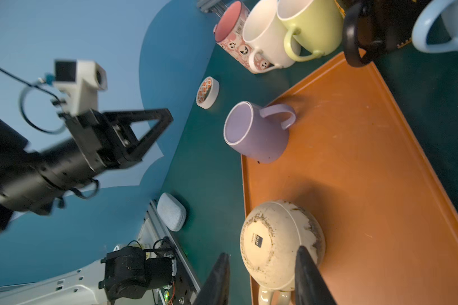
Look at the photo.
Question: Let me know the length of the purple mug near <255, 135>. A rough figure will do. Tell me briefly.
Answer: 11 cm, roughly.

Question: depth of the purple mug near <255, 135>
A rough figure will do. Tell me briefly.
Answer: Looks like 30 cm.

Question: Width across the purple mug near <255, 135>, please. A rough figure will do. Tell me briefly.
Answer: Around 8 cm, I'd say.

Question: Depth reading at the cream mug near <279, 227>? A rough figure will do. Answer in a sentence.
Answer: That's 21 cm.

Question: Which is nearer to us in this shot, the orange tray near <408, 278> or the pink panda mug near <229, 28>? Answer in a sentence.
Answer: It's the orange tray.

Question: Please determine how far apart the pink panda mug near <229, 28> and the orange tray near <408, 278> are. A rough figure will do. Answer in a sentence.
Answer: That's roughly 44 cm.

